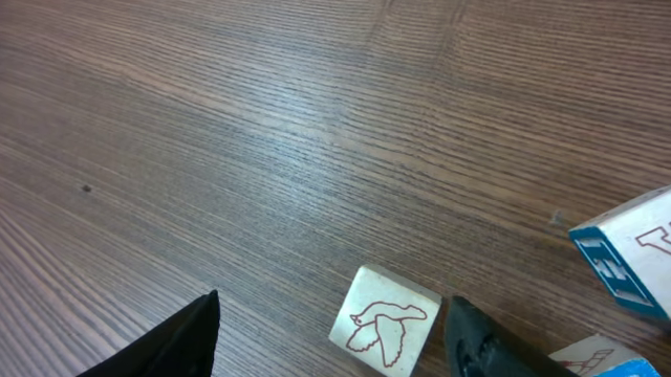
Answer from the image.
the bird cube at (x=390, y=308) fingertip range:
3.0 centimetres
